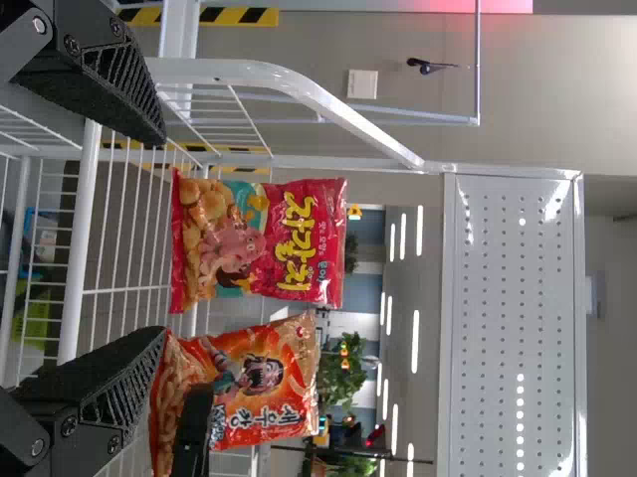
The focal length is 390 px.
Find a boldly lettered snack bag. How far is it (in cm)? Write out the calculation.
Position in the image: (264, 238)
Opposite edges: (173, 241), (344, 244)
Size in the image = sqrt((344 - 173)^2 + (244 - 241)^2) = 171 px
Real size ≈ 21.4 cm
Depth = focal length * real size / size in the image = 390 * 21.4 / 171 = 48.8 cm
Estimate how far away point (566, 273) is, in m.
0.522
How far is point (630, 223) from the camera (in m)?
2.111
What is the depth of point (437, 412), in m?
0.513
